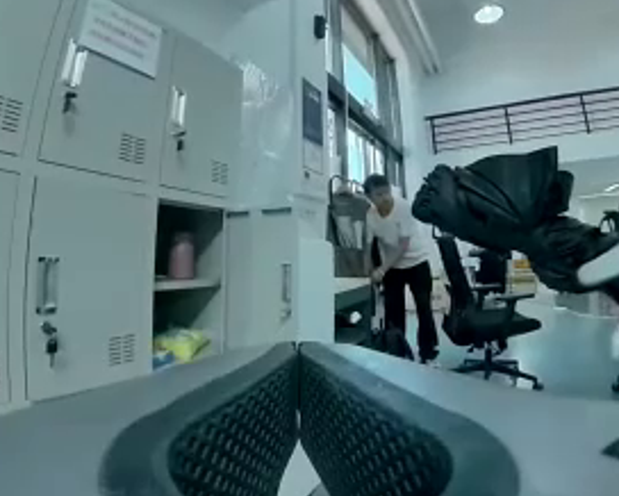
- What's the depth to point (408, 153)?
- Depth: 590.2 cm.
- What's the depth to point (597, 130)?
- Depth: 498.3 cm.
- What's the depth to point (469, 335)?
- Depth: 225.0 cm.
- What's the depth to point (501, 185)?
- Depth: 36.5 cm.
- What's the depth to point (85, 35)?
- Depth: 57.5 cm.
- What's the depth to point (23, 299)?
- Depth: 53.4 cm.
